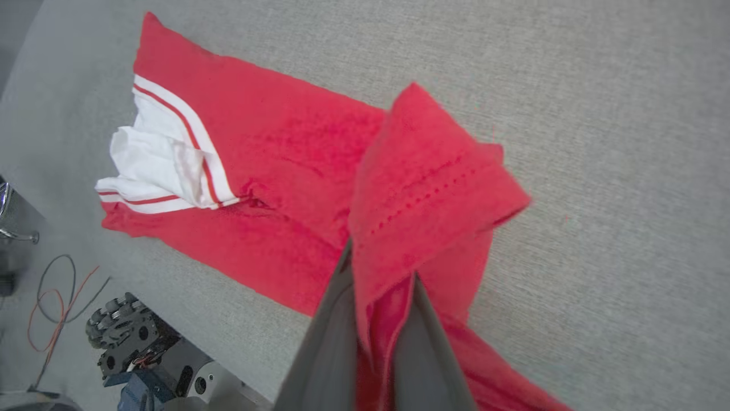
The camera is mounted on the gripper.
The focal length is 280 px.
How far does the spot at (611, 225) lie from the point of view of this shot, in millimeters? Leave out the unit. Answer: 145
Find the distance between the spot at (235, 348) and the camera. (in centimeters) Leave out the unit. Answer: 22.0
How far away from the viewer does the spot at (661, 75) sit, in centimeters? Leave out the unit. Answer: 14.7
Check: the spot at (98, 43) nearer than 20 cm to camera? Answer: No.
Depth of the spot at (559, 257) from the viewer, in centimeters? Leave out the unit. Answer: 15.1
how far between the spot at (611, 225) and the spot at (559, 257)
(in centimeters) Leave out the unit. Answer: 3.1
